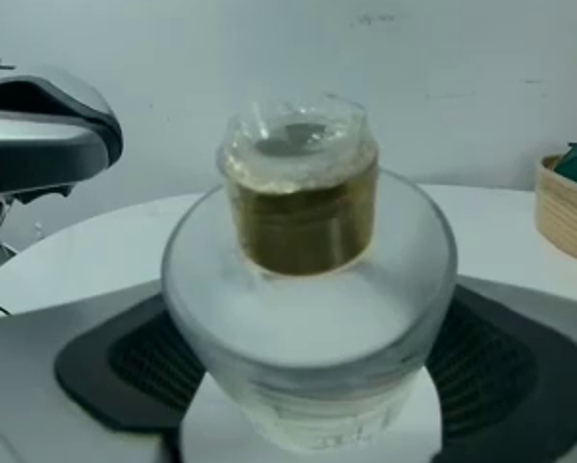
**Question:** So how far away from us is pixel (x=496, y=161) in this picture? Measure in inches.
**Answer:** 17.7 inches

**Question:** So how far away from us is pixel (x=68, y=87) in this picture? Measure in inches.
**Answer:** 5.0 inches

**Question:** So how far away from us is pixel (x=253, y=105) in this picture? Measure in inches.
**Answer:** 22.4 inches

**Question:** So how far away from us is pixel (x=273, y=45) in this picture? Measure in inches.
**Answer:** 19.0 inches

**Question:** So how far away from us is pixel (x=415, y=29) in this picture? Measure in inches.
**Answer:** 14.9 inches

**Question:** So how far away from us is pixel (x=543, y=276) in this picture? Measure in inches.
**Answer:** 10.9 inches

